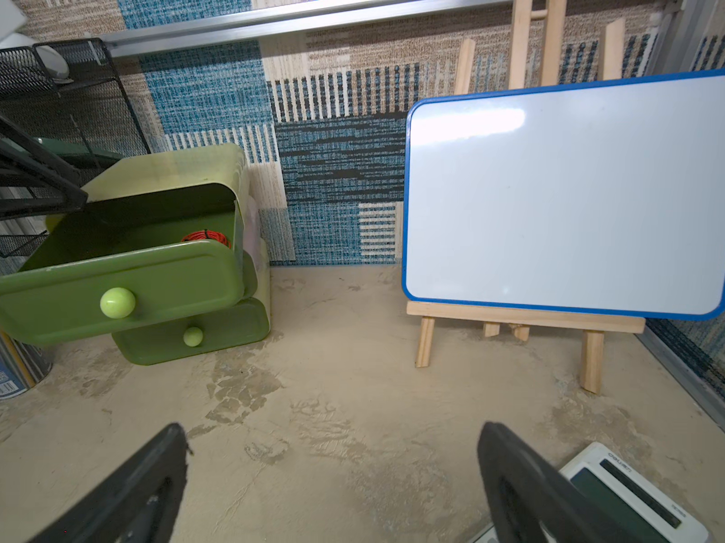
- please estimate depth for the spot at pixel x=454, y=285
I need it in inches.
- 14.3 inches.
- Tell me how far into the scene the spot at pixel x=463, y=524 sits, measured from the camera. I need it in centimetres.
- 26.7 centimetres.
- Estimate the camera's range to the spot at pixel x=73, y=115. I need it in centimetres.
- 52.5 centimetres.
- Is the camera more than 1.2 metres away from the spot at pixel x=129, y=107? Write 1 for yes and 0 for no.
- 0
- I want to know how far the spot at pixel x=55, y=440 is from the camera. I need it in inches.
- 12.9 inches.
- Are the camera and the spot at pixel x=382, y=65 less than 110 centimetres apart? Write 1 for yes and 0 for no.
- 1
